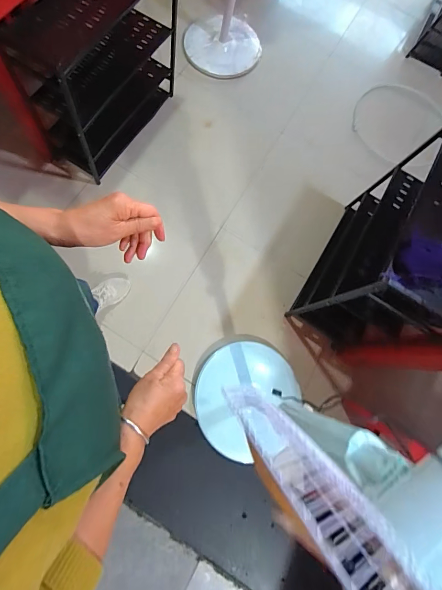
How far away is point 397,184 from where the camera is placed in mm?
1175

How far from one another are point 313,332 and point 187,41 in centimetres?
144.6

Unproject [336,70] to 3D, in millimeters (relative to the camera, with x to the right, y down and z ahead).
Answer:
(568, -1128, 1563)

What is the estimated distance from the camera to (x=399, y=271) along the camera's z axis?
0.84 meters

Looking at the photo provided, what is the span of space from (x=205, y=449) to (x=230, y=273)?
2.058ft

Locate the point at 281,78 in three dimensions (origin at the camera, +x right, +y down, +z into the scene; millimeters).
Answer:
(289, -1069, 1524)

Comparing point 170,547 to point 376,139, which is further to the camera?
point 376,139

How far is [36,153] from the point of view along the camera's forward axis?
131.5cm

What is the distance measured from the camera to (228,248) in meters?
1.45

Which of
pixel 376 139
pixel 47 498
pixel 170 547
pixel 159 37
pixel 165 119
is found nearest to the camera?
pixel 47 498

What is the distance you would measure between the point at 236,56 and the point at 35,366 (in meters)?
1.78

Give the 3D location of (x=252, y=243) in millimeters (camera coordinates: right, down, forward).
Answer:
(126, -244, 1471)

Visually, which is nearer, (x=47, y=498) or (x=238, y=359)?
(x=47, y=498)

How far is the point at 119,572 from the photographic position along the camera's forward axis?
1232 millimetres

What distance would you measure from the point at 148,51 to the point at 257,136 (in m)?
0.61

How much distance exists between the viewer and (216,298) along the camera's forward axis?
139.8 cm

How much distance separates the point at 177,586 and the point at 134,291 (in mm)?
1008

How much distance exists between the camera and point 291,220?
149.4 cm

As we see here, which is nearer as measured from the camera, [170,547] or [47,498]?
[47,498]

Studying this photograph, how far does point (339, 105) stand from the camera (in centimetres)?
155.1

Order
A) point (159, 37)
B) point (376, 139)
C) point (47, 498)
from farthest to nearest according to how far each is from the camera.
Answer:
1. point (376, 139)
2. point (159, 37)
3. point (47, 498)

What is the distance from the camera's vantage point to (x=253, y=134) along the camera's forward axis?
151.2cm

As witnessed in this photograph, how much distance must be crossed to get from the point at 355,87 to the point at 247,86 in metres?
0.57
